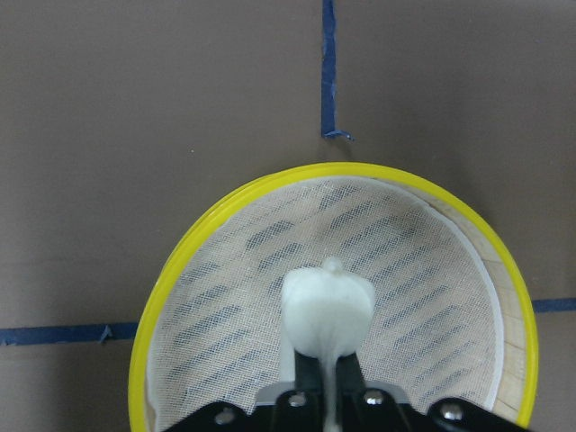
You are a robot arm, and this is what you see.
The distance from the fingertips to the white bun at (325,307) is 23 mm.
